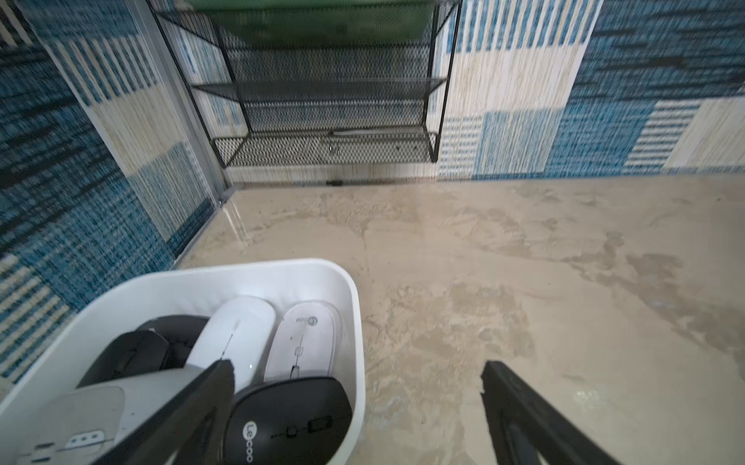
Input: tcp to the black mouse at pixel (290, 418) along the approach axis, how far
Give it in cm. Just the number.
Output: 3.9
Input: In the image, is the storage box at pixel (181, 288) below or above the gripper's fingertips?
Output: Above.
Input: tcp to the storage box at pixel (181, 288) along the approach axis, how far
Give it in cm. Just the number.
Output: 14.3
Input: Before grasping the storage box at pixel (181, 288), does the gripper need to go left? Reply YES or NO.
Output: YES.
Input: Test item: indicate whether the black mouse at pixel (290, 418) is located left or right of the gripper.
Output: left
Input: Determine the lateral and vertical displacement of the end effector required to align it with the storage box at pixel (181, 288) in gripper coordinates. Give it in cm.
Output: left 17.9; down 8.0
